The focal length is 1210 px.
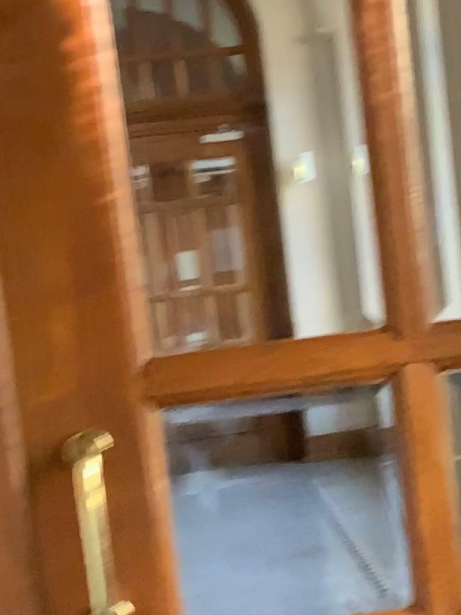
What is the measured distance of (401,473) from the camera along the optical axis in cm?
157

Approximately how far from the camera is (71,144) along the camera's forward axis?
1.52 metres

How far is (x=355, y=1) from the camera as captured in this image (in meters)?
1.53

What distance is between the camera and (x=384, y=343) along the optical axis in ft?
5.11

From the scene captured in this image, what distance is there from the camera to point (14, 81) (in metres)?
1.52

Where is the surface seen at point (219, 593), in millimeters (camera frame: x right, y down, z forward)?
(-14, 373, 1570)

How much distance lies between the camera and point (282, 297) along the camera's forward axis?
159 centimetres

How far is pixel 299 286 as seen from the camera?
2296 mm

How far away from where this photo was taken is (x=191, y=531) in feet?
5.23

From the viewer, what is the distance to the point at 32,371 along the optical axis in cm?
152

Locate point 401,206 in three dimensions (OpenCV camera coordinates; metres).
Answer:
(0.22, -0.13, 1.55)
